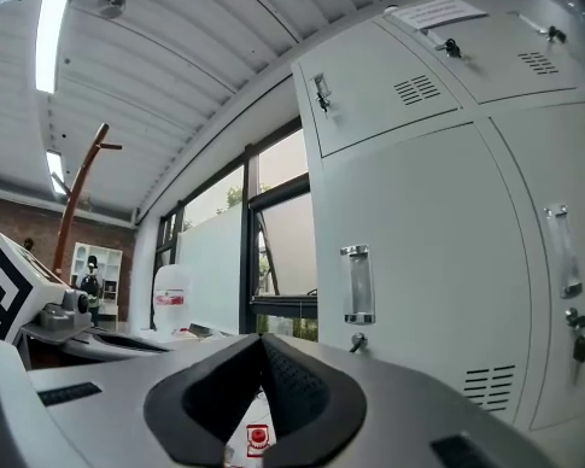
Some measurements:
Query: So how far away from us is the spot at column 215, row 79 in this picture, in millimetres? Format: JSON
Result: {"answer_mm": 1261}
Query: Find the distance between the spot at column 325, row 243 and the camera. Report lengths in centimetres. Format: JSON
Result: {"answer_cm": 29.5}
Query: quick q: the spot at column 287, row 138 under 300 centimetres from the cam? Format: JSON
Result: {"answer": true}
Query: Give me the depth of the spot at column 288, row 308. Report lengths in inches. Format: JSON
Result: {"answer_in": 44.3}
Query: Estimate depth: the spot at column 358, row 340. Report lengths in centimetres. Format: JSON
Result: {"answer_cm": 22.2}
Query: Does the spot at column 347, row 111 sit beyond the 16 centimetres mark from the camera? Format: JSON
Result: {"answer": true}
